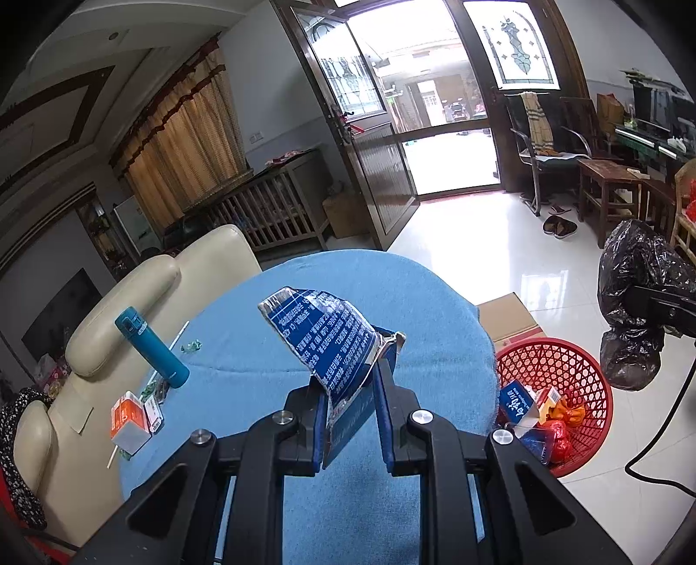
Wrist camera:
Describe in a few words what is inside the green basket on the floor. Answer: The basket is red; it holds discarded packaging.
depth check: the blue cloth seen at <261, 348> vs point <363, 224>, which is farther Answer: Point <363, 224> lies farther out.
Guess how far the teal bottle seen at <152, 348> is from the lens. Give it in cm. Answer: Maybe 44.9 centimetres.
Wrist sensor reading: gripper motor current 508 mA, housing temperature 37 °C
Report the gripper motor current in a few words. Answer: 508 mA
Distance from camera: which is greater, the cream sofa seen at <131, 300> or the flattened blue printed carton seen at <326, 339>? Answer: It's the cream sofa.
Please give distance of the flattened blue printed carton seen at <326, 339> from the blue cloth seen at <261, 348>. Give it in cm. Answer: Straight line: 45.2 centimetres.
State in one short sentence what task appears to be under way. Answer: The gripper seems to be clearing rubbish from the table into a basket.
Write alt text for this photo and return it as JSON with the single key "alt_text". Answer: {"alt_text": "A two-jawed gripper holds a crumpled blue and white carton above a table in a living room with an open front door."}
